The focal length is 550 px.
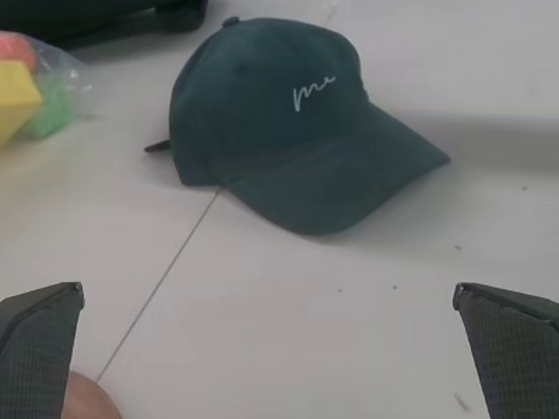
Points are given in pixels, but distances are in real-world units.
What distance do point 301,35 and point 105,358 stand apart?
29.4cm

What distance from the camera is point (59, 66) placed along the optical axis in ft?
1.822

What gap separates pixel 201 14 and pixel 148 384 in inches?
21.08

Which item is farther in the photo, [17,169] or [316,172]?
[17,169]

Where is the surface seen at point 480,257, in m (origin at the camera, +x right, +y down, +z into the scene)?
(0.132, 0.033, 0.377)

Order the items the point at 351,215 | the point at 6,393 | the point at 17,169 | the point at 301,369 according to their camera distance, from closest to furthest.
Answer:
the point at 6,393, the point at 301,369, the point at 351,215, the point at 17,169

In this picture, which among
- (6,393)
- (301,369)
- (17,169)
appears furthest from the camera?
(17,169)

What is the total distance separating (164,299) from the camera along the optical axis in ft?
1.243

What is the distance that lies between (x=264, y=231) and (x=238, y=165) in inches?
2.47

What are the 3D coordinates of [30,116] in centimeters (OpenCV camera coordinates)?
(-24.7, -9.3, 52.9)

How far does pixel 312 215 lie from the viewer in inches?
16.26

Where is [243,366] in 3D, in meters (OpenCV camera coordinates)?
(-0.022, 0.096, 0.330)

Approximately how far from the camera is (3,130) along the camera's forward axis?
1.724 ft

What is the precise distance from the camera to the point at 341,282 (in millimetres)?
374

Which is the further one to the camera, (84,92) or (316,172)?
(84,92)

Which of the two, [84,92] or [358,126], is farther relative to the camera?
[84,92]

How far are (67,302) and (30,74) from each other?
50.6cm

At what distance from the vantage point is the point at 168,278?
39.5 cm

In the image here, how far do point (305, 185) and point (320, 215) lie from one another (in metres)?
0.029

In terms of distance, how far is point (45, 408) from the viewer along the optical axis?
7.7cm

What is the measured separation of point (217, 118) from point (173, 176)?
0.079m

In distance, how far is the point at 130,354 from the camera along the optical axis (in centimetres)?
34.6

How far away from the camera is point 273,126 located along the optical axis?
43.7 cm
